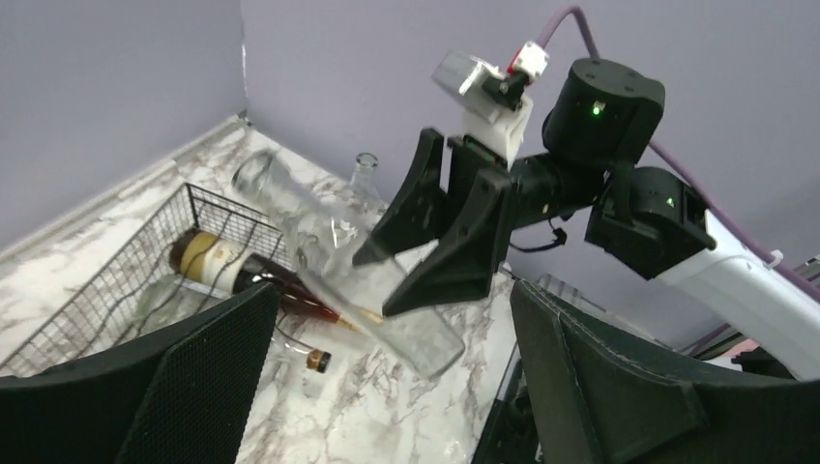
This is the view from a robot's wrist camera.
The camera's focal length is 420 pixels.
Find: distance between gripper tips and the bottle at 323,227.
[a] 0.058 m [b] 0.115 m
[b] 0.115 m
